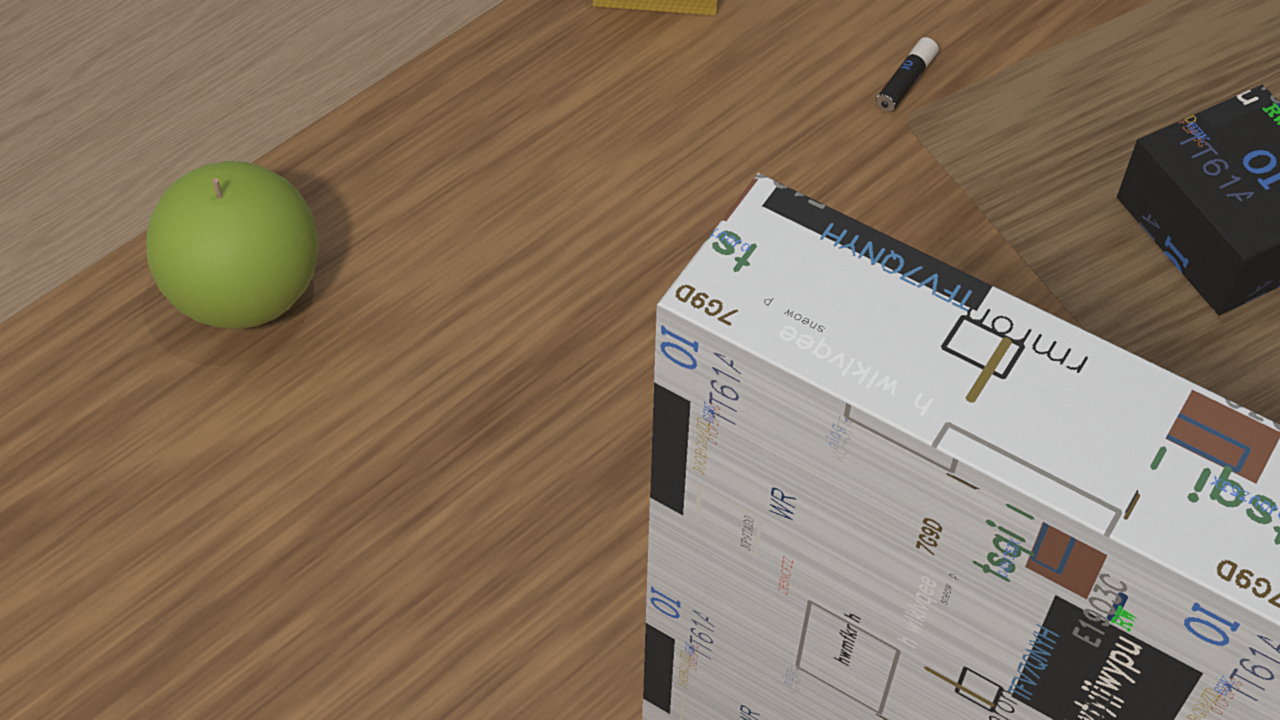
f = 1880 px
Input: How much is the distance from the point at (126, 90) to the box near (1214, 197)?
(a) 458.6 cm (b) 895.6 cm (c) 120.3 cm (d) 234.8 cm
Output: (c)
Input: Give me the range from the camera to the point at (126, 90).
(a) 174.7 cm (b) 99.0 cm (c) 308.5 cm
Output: (a)
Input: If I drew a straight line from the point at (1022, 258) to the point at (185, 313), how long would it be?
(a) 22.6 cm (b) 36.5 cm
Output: (b)
